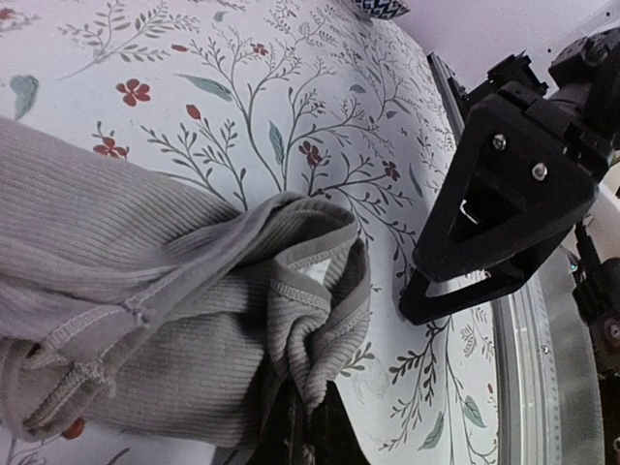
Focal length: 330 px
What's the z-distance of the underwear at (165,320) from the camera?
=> about 8.1 centimetres
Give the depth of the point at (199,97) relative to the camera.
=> about 14.5 centimetres
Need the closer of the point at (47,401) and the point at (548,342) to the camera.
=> the point at (47,401)
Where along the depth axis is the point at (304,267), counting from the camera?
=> about 10.8 centimetres
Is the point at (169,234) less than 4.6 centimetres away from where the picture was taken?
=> nope
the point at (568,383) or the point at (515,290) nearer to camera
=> the point at (515,290)
